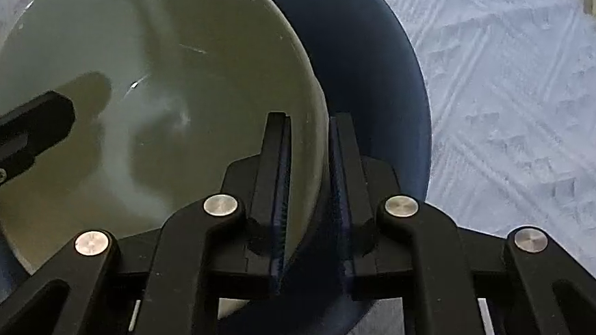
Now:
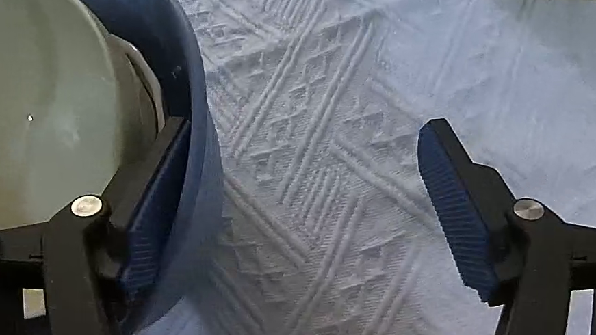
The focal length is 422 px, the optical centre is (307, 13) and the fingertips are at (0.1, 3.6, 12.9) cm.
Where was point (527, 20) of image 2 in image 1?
out of view
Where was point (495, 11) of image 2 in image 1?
[594, 34]
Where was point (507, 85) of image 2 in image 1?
out of view
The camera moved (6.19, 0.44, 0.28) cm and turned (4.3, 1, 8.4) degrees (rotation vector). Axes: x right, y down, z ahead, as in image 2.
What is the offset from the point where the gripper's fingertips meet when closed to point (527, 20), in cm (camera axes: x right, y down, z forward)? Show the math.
Same point in image 1: out of view, so can't triangulate
Estimated depth ≈ 18.1 cm
Right of the camera ≈ 10.5 cm
Down from the camera ≈ 0.3 cm
Offset = (right, down, depth) − fingertips = (10.5, 0.3, 18.1) − (0.1, 3.6, 12.9) = (10.4, -3.3, 5.2) cm
If I closed now, would that point be between the fingertips? no
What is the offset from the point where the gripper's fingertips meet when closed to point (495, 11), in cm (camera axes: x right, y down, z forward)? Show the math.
Same point in image 1: (594, 34)
Lens distortion: too large to triangulate
Estimated depth ≈ 19.0 cm
Right of the camera ≈ 9.1 cm
Down from the camera ≈ -0.1 cm
Offset = (right, down, depth) − fingertips = (9.1, -0.1, 19.0) − (0.1, 3.6, 12.9) = (9.0, -3.7, 6.1) cm
If I closed now, would that point be between the fingertips? no
